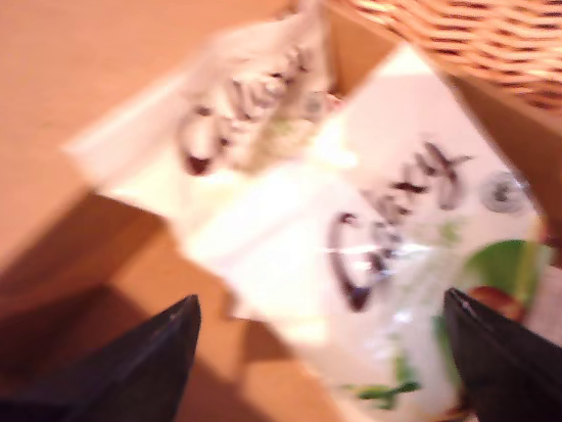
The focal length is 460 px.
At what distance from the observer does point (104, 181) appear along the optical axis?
141 millimetres

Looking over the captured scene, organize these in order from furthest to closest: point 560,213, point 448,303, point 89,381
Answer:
point 560,213 > point 448,303 > point 89,381

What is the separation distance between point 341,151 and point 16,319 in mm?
127

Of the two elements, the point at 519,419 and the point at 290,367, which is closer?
the point at 519,419

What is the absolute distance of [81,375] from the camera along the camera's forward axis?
0.091 meters

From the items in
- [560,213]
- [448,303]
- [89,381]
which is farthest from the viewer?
[560,213]

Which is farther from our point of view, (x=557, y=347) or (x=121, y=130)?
(x=121, y=130)

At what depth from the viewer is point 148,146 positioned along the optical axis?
0.151 m

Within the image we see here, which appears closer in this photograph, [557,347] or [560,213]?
[557,347]

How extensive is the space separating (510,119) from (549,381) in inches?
4.05

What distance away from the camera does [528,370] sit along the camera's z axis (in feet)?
0.290

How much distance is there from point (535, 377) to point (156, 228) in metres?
0.148

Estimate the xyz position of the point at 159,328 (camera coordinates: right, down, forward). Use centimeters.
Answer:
(-2.8, 2.8, 11.1)

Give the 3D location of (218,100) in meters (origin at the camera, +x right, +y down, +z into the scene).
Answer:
(-0.022, -0.039, 0.166)

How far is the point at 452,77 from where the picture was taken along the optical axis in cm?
16.0

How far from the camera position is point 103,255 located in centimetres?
18.1

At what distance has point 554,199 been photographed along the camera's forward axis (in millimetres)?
173

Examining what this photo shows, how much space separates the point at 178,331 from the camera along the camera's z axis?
11.6 centimetres

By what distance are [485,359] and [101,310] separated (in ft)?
0.445

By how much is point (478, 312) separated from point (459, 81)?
8.6cm

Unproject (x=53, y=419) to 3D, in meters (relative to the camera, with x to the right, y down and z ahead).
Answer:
(-0.035, 0.032, 0.074)

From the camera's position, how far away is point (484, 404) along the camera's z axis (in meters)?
0.107
